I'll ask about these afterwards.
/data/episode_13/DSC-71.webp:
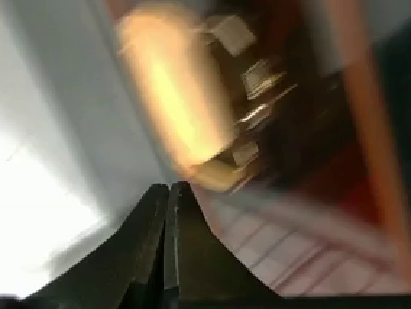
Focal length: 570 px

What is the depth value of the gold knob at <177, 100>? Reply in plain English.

It's about 11.3 cm away.

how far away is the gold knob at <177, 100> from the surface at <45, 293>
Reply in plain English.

roughly 4.7 cm

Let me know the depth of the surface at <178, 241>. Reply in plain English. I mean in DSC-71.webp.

10.3 cm or so.

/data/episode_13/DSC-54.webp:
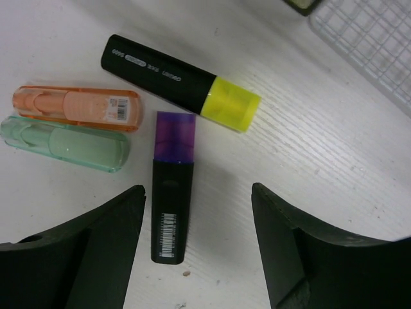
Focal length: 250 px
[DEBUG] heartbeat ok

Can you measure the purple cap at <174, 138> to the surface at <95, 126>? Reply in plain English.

The distance is about 5.5 cm.

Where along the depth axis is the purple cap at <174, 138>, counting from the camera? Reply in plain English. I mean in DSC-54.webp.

It's roughly 16.3 cm from the lens.

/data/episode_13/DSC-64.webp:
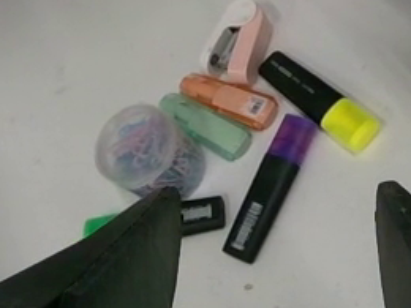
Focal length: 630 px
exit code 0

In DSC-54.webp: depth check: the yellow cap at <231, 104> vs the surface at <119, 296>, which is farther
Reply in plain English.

That would be the yellow cap at <231, 104>.

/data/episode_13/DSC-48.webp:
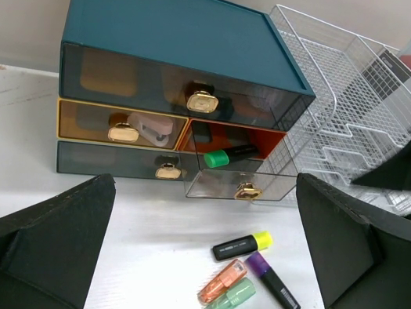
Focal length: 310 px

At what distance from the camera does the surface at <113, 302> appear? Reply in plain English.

Roughly 38.6 cm from the viewpoint.

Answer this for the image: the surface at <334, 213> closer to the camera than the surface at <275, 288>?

Yes

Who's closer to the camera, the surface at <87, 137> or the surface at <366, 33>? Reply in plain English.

The surface at <87, 137> is in front.

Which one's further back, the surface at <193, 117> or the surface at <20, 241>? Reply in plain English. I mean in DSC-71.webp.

The surface at <20, 241> is more distant.

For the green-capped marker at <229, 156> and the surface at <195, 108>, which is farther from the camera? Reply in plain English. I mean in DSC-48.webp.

Probably the green-capped marker at <229, 156>.

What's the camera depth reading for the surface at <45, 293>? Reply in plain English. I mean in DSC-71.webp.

I'd say 8.1 cm.

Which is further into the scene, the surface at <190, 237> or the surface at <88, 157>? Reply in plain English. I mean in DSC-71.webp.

That's the surface at <88, 157>.

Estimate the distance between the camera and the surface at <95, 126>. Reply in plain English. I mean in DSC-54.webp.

Close to 16.8 cm.

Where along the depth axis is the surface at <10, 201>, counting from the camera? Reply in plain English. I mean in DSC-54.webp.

It's 18.2 cm away.

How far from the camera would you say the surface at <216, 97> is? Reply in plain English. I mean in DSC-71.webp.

Estimated at 11.2 cm.

